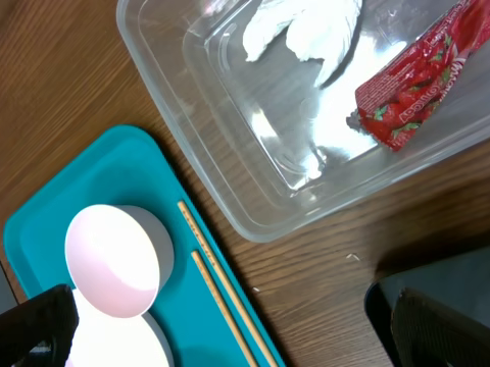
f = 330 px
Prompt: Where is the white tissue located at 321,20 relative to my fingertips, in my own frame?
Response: right by 63 millimeters, up by 79 millimeters, forward by 198 millimeters

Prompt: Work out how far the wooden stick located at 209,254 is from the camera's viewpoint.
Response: 332 millimeters

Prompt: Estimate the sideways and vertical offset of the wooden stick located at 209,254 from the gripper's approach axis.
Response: left by 24 millimeters, down by 132 millimeters

